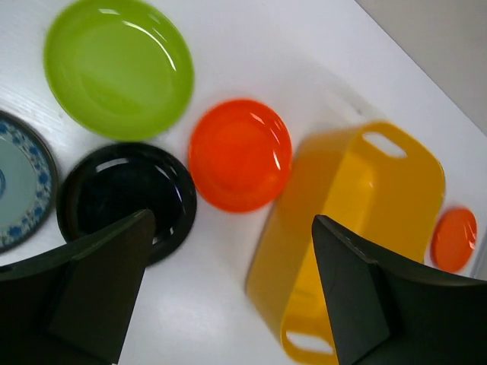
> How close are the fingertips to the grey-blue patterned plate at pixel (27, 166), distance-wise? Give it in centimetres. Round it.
26 cm
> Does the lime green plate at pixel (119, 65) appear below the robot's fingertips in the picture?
no
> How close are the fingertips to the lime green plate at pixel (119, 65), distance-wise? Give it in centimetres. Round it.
26 cm
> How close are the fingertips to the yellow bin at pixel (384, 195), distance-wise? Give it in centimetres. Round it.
44 cm
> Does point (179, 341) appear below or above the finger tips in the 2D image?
below
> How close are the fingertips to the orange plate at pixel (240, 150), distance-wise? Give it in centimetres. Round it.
26 cm
